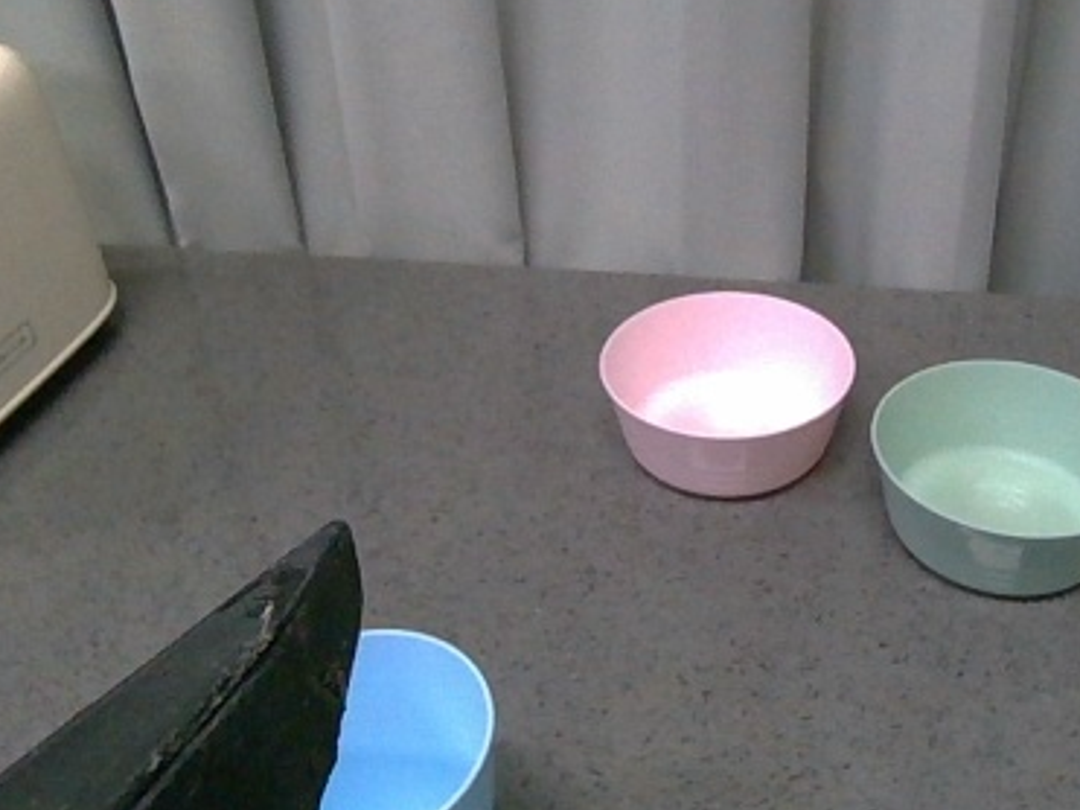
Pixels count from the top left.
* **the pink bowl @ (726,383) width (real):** 112 millimeters
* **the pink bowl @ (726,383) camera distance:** 596 millimeters
